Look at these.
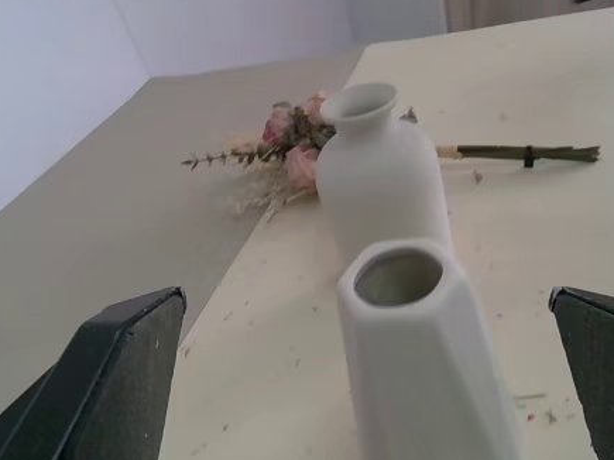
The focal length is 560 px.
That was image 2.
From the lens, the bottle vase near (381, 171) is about 318 mm away.
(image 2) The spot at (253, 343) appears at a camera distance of 392 mm.
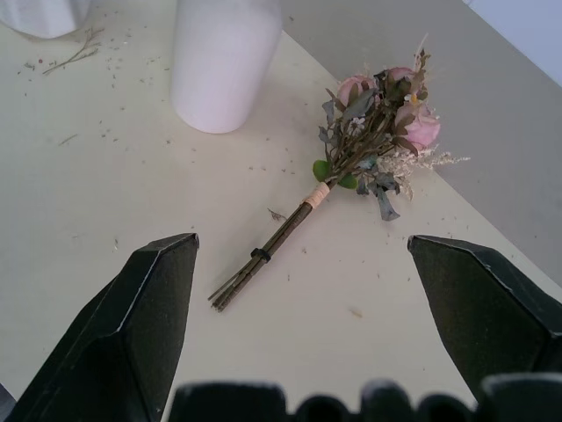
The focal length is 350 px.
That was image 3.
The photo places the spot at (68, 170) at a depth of 258 mm.
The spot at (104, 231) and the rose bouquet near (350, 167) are 209 mm apart.
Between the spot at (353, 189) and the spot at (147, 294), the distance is 306 mm.
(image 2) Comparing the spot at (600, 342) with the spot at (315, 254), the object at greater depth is the spot at (315, 254).
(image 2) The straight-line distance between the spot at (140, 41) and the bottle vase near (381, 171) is 776 mm.
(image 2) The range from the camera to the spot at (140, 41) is 962 mm.
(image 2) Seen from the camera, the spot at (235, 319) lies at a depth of 417 mm.
